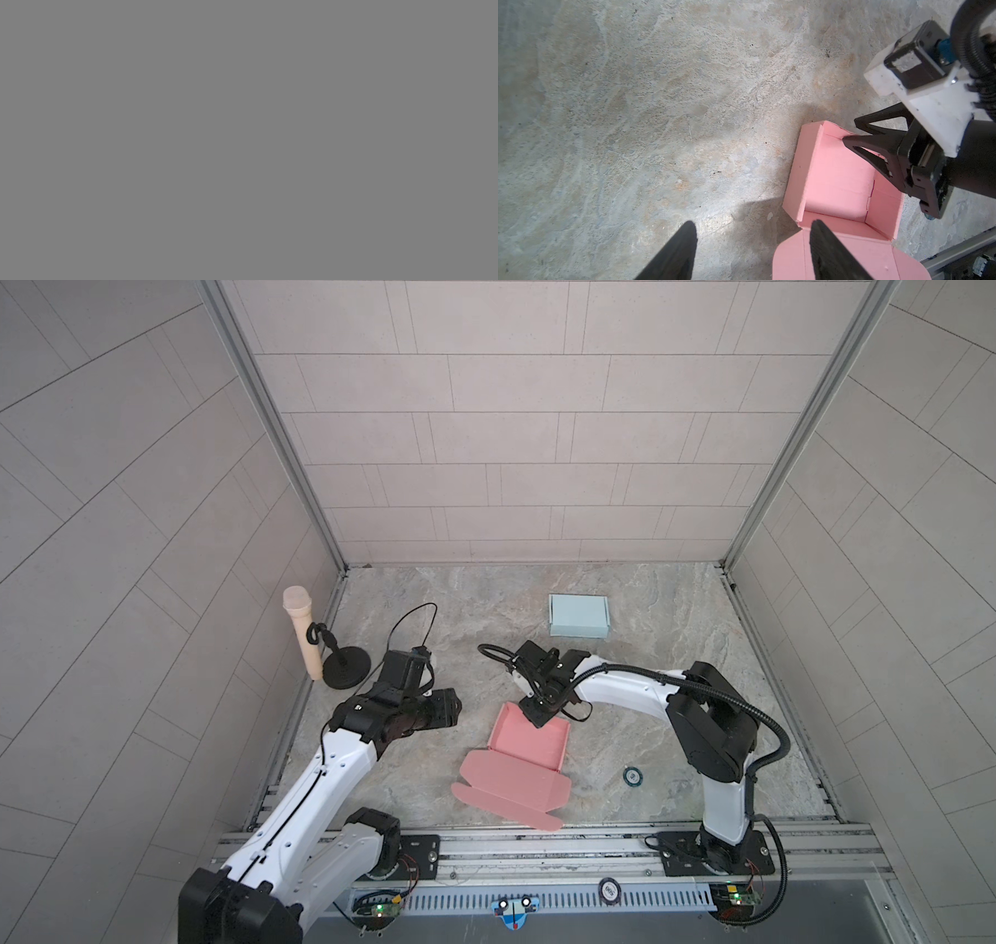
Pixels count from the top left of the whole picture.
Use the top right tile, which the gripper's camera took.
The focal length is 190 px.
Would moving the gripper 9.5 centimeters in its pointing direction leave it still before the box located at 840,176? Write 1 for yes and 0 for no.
1
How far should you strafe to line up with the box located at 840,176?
right 127 millimeters
